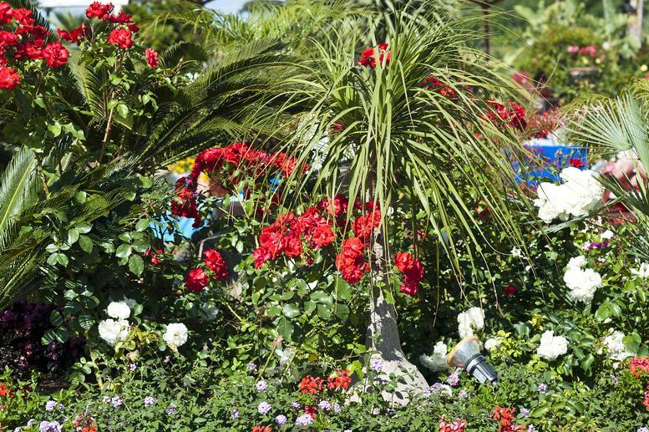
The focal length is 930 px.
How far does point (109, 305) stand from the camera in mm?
3668

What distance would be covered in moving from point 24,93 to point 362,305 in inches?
63.2

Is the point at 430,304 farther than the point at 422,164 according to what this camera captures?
Yes

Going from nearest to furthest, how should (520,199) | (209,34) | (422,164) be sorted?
(422,164) → (520,199) → (209,34)

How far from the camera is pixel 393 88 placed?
11.6 feet

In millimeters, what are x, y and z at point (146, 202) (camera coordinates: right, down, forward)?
(-753, -57, 3937)

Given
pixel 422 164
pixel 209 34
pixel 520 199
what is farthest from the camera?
pixel 209 34

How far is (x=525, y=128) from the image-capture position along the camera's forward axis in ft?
14.3

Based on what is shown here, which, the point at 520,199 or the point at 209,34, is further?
the point at 209,34

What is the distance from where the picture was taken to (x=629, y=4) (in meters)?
36.2

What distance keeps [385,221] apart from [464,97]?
55 centimetres

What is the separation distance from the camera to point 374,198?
3606 mm

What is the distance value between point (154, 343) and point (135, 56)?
48.7 inches

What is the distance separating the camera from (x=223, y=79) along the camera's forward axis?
14.8 ft

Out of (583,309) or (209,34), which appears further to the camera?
(209,34)

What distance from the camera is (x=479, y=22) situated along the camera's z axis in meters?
4.19

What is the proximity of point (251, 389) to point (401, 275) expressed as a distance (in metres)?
0.76

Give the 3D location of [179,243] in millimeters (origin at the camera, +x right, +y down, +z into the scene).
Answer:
(-659, 126, 4243)

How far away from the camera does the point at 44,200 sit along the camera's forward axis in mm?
3656

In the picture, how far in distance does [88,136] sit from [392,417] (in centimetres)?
208

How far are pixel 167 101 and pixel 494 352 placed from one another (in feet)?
6.15

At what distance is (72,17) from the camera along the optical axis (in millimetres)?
10615

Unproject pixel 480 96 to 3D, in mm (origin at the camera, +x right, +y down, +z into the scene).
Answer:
(675, -517, 4066)
